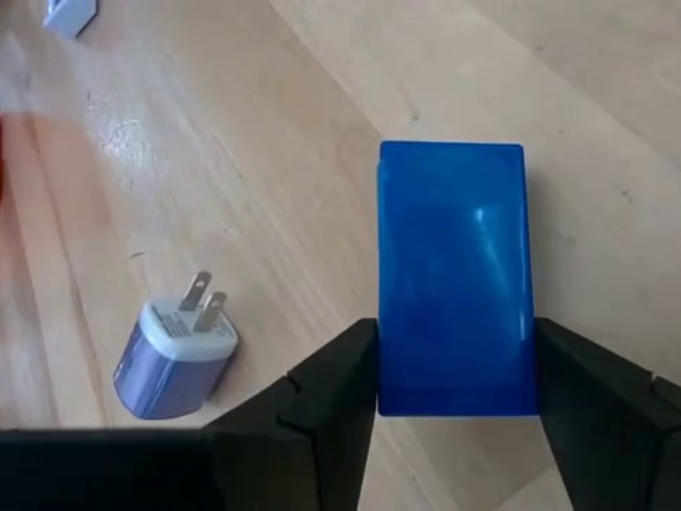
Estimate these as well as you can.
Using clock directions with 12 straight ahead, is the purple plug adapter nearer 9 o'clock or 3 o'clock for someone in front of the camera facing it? 3 o'clock
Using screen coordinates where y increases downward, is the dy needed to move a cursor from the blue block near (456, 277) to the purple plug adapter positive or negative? Positive
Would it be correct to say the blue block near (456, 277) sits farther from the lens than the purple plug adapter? No
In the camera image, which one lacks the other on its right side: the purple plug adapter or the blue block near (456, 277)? The blue block
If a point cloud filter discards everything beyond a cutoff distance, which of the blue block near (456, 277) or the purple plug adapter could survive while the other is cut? The blue block
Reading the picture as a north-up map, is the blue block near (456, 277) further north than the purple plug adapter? Yes
